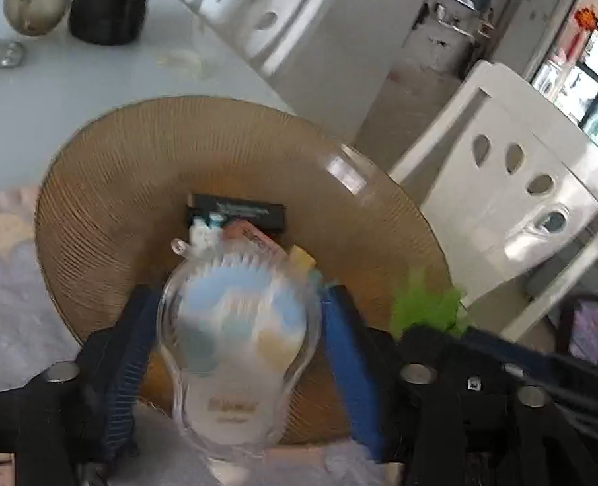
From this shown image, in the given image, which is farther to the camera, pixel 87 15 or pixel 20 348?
pixel 87 15

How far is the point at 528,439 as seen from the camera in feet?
0.207

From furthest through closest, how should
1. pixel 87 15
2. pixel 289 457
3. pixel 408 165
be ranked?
1. pixel 408 165
2. pixel 87 15
3. pixel 289 457

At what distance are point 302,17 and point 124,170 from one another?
492 millimetres

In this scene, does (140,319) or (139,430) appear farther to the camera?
(139,430)

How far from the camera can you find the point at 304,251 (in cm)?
33.1

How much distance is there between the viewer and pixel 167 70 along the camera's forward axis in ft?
1.509

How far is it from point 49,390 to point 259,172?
28.6 cm

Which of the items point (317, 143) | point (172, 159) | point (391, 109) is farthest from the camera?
point (391, 109)

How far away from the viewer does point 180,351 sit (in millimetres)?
107

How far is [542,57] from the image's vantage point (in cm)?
411.6

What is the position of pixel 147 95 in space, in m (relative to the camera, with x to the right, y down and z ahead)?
(-0.164, -0.161, 0.403)

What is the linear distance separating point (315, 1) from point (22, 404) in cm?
67.7

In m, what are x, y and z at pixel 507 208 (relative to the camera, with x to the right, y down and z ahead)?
(0.343, -0.045, 0.603)

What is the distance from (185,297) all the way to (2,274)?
182 mm

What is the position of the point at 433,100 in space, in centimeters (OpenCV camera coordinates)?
(133.5, -132.4, 361.2)

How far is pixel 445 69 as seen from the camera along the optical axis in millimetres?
4057

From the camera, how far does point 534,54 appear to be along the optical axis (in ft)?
13.295

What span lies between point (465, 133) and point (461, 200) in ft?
0.376

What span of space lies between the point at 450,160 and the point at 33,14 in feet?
2.228

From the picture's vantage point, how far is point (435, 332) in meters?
0.144

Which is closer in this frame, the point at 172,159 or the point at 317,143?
the point at 172,159

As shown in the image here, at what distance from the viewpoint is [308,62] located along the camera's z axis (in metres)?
1.338
